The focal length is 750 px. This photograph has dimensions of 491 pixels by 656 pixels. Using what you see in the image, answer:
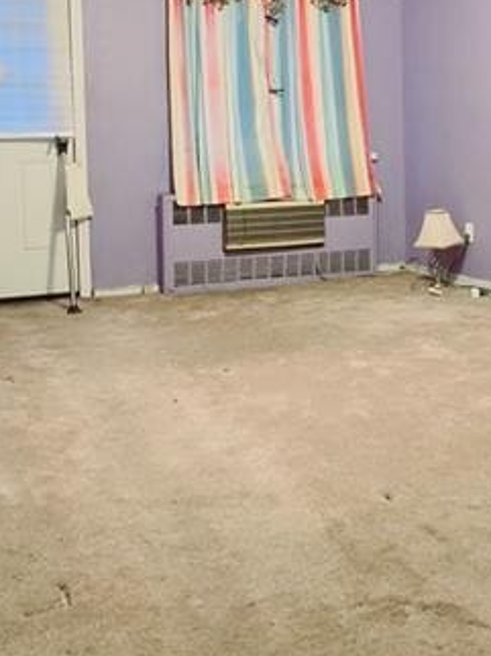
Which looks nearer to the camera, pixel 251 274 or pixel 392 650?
pixel 392 650

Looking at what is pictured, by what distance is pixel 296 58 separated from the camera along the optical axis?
4.92 meters

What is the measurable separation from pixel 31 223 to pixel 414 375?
9.13 ft

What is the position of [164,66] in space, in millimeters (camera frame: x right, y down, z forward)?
(-545, -1755, 4817)

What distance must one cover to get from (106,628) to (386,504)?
0.75m

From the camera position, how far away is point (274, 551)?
1777mm

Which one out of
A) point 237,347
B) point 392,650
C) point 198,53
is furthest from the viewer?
point 198,53

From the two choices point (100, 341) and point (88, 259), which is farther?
point (88, 259)

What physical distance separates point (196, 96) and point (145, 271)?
3.97ft

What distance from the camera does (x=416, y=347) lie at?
11.3 feet

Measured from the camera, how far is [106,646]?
1485 millimetres

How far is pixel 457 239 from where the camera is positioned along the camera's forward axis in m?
4.69

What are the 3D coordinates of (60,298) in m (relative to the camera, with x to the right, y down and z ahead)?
(-1.16, -0.22, 4.90)

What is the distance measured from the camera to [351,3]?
16.4ft

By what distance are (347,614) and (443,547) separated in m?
0.32

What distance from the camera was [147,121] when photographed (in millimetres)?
4865

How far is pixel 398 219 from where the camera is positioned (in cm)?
558

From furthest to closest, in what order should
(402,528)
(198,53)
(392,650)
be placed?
(198,53)
(402,528)
(392,650)

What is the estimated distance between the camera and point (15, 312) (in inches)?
179

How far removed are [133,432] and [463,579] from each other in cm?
124

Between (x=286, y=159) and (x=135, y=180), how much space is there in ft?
3.35

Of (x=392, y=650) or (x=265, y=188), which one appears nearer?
(x=392, y=650)

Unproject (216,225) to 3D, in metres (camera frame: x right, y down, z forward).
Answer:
(-0.18, -0.71, 4.96)
